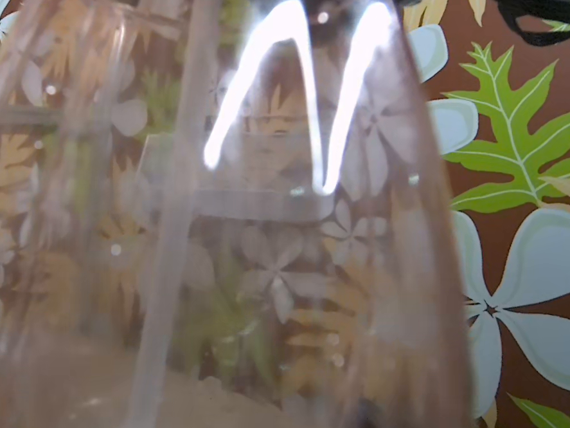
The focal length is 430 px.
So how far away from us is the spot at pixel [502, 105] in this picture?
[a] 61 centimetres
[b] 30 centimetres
a

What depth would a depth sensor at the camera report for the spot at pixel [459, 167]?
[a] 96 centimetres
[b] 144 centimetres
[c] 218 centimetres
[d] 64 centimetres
d

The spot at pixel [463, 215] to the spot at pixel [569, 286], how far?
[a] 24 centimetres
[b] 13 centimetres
b

